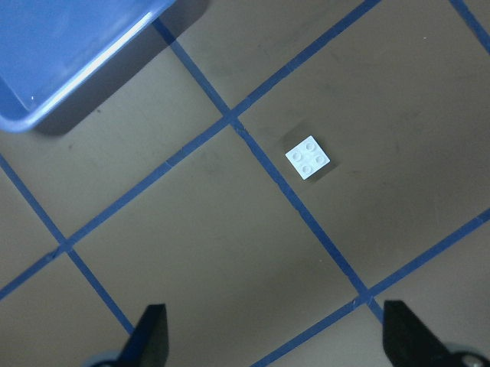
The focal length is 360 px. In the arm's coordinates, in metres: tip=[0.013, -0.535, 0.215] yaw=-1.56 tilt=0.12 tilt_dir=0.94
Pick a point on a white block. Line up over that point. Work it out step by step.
White block: pixel (307, 157)
Going straight down, the gripper lands at: (278, 229)
Error right in the image ≈ 0.030 m
Error up in the image ≈ 0.075 m
Image right, in the arm's axes = (cos(yaw), sin(yaw)) = (cos(-1.56), sin(-1.56)) = (0.011, -1.000)
Image up, in the arm's axes = (-sin(yaw), cos(yaw)) = (1.000, 0.011)
Move = error right × image right + error up × image up = 0.030 × (0.011, -1.000) + 0.075 × (1.000, 0.011) = (0.075, -0.029) m
Goal = tip + move = (0.013, -0.535) + (0.075, -0.029) = (0.088, -0.564) m
Distance to move = √(0.075² + (-0.029)²) = 0.080 m
Already lined up (within 0.02 m)? 0.080 ≥ 0.02, so no
